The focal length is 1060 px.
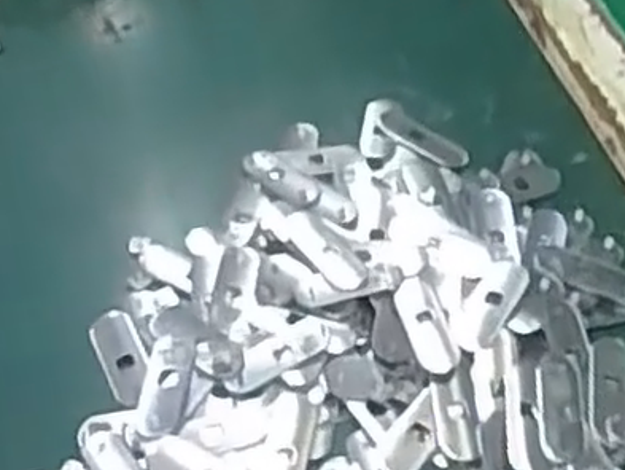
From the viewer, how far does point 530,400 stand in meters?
0.444

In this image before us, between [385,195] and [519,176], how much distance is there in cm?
7.0

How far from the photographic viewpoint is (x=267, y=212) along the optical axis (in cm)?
51.0

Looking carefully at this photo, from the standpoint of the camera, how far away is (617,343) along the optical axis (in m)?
0.470

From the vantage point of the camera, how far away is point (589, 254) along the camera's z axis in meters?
0.504

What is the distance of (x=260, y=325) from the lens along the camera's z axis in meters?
0.467

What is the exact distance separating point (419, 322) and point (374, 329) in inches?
0.76

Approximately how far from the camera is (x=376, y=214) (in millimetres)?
506

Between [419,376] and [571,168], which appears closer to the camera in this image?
[419,376]

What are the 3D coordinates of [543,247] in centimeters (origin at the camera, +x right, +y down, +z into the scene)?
(10.8, 0.6, 50.0)

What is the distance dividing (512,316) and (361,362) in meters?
0.070

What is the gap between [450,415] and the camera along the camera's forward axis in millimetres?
439

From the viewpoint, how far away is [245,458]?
16.83 inches

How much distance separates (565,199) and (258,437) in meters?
0.201

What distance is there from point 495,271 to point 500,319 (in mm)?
24

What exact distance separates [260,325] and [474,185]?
13.1 centimetres

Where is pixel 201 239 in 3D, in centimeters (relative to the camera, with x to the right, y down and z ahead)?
(-5.3, 0.2, 50.4)

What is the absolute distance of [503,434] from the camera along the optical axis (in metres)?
0.434

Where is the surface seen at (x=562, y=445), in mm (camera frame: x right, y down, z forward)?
(100, 84, 433)
